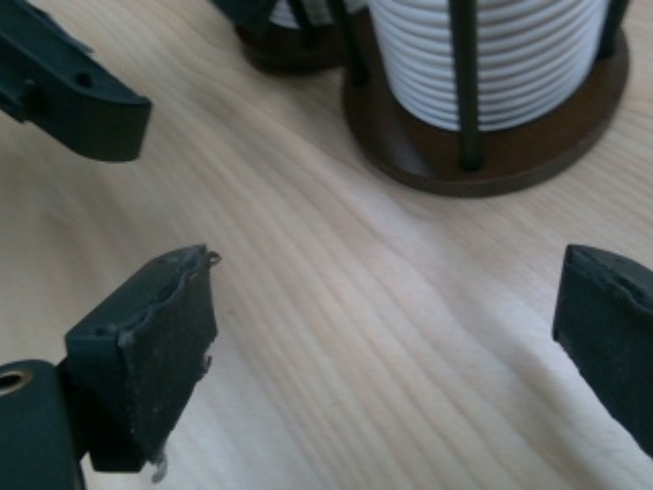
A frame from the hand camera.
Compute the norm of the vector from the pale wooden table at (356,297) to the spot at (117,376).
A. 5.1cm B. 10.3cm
B.
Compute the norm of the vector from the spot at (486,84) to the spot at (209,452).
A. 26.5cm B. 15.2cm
B.
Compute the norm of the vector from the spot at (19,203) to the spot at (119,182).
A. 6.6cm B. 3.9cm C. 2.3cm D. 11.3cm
A.
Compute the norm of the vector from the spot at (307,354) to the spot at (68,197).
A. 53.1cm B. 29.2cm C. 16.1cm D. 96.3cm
C.
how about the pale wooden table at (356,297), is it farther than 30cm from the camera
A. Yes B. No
B.
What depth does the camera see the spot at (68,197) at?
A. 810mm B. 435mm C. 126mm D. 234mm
D.
